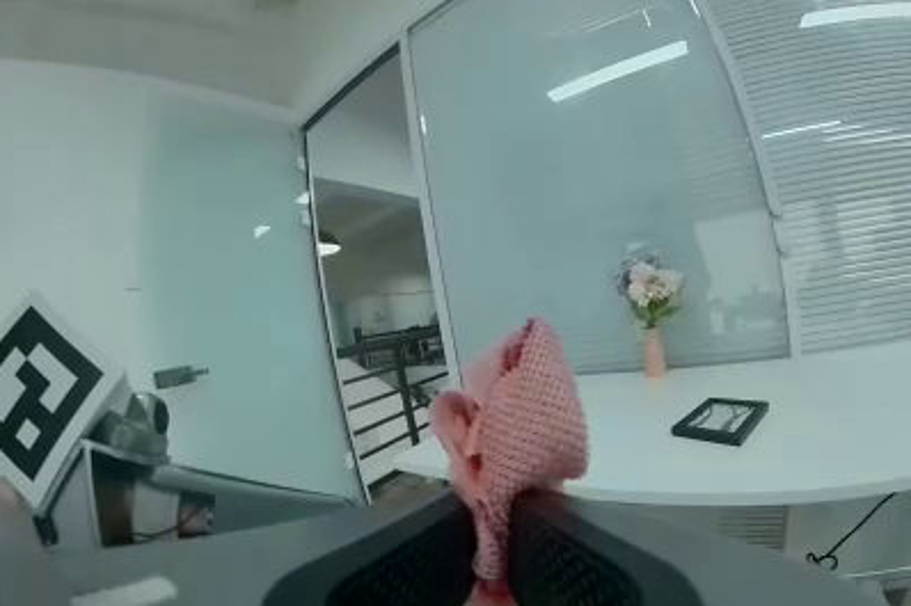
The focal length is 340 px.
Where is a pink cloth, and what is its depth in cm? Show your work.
Position in the image: (513, 433)
Edges: (450, 478), (587, 439)
Apparent size = sqrt((587 - 450)**2 + (478 - 439)**2) = 142 px
Physical size ~ 4.4 cm
Depth = focal length * physical size / apparent size = 340 * 4.4 / 142 = 10.5 cm
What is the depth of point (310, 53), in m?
1.392
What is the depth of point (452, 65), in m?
1.184
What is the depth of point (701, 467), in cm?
39.0
